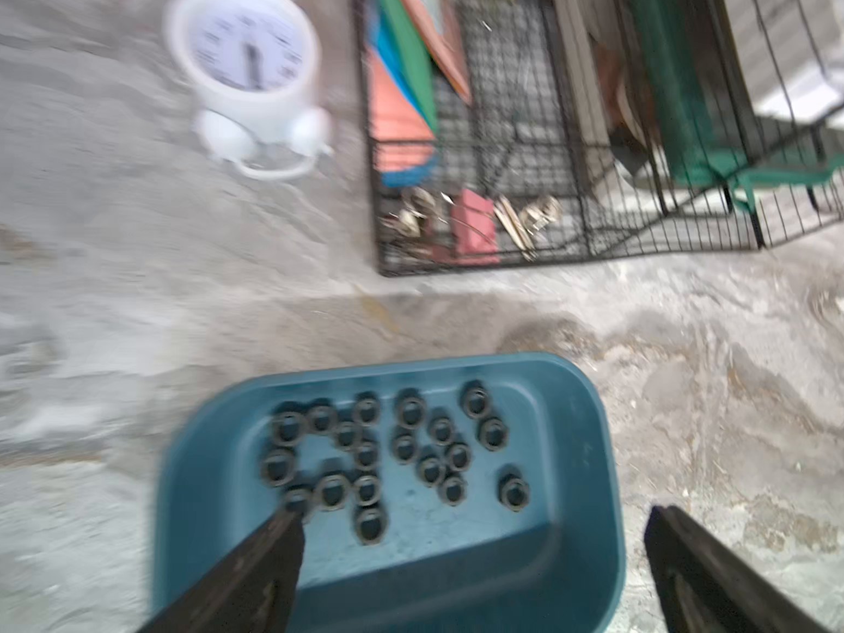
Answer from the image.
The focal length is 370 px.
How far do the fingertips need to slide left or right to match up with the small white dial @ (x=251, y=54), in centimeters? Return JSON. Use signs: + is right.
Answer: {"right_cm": -15.1}
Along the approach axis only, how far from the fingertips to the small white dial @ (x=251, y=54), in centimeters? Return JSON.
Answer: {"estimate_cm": 23.2}
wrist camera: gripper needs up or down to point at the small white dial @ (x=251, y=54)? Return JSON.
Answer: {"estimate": "up"}
